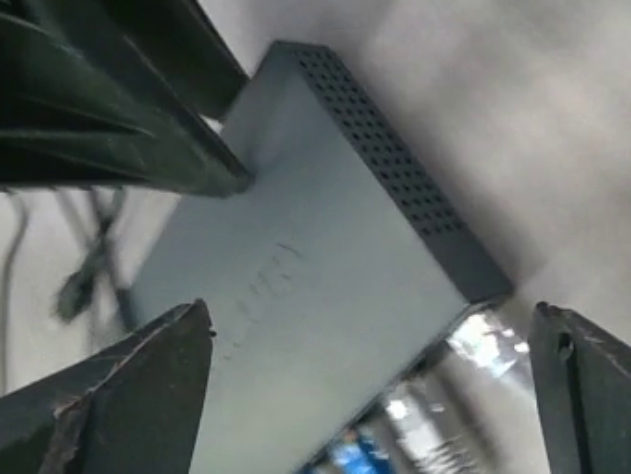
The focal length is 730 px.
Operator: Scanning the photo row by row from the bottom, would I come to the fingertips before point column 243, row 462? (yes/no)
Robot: no
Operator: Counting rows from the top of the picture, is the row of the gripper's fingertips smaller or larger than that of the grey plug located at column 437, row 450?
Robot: smaller
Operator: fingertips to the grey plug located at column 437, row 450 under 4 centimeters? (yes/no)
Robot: no
